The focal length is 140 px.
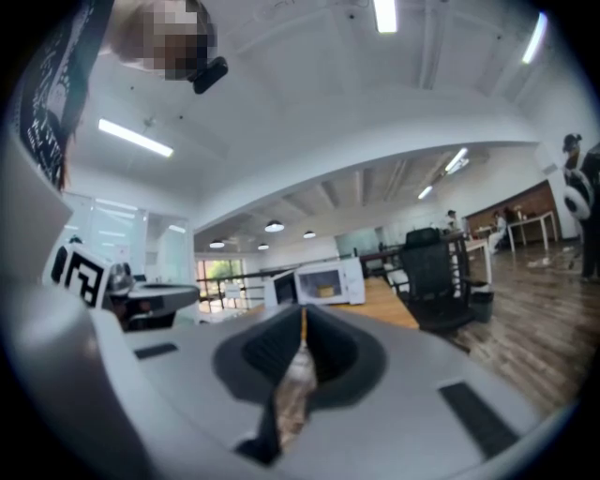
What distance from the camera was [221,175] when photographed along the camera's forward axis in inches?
109.31

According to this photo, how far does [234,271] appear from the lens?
6.70 metres

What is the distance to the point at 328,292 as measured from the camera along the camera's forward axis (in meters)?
0.85

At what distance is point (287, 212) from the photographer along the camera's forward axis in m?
6.46

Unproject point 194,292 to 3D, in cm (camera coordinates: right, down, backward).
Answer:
(-15.5, 8.2, -16.6)

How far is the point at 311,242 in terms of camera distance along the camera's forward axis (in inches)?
274.61

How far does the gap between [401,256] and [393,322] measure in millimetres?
1022

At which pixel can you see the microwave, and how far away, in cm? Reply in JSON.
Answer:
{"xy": [322, 281], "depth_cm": 91.3}

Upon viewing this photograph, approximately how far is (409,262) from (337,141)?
184.6 centimetres

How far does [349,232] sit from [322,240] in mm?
1333

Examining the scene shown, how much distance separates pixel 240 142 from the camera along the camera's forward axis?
103.66 inches

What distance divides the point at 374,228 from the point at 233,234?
21.999 ft

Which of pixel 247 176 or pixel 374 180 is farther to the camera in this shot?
pixel 374 180

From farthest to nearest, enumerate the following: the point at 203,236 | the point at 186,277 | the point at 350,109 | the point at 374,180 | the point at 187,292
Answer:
the point at 203,236 > the point at 374,180 > the point at 186,277 > the point at 350,109 > the point at 187,292

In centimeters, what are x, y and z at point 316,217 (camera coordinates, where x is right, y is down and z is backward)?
(70.1, -87.2, -718.0)

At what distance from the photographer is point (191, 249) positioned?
8.964 feet

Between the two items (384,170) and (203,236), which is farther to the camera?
(203,236)

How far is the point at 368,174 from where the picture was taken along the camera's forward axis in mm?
4411
